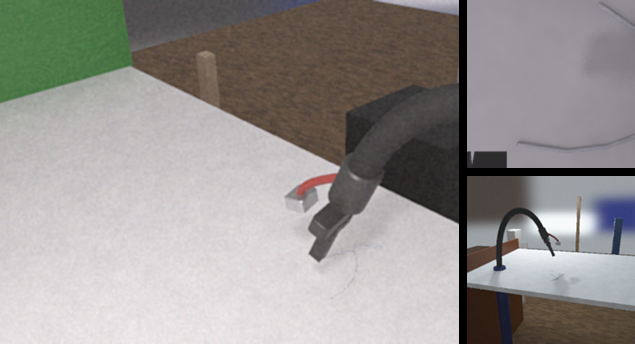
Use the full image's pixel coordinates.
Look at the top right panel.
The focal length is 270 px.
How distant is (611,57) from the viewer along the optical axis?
0.639 feet

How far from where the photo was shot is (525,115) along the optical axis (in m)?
0.181

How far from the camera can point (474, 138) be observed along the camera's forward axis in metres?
0.173

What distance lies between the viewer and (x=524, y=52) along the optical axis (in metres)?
0.181
